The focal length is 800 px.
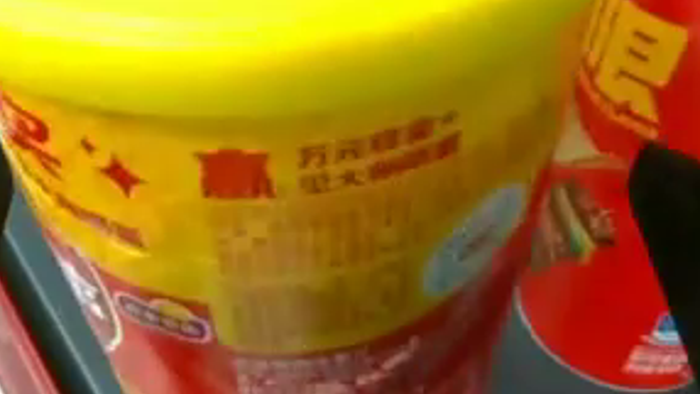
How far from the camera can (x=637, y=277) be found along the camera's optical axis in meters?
0.22

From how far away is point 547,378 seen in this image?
267mm

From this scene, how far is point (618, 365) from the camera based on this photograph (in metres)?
0.26

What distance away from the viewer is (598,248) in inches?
8.90

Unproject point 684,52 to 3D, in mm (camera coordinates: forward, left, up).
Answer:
(171, -66, 29)

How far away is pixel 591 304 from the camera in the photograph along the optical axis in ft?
0.80

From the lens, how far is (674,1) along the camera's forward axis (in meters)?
0.16

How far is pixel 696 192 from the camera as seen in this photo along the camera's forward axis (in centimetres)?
11.5

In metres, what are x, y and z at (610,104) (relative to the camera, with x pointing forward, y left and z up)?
(0.192, -0.058, 0.021)

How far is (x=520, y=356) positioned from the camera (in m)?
0.27

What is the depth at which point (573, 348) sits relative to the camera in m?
0.26
